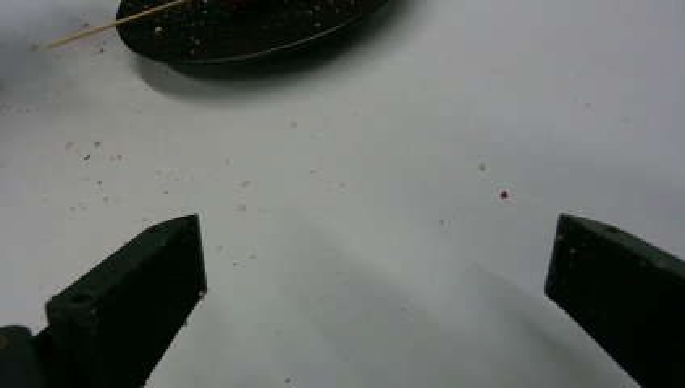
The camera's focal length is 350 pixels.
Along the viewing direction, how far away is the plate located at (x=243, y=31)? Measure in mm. 217 mm
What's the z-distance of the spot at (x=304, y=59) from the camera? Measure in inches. 8.2 in
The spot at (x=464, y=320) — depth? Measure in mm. 112 mm
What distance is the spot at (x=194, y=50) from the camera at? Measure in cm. 19.8 cm
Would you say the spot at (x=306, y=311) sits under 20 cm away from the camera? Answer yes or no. Yes
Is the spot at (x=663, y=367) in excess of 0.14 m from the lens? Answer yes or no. No
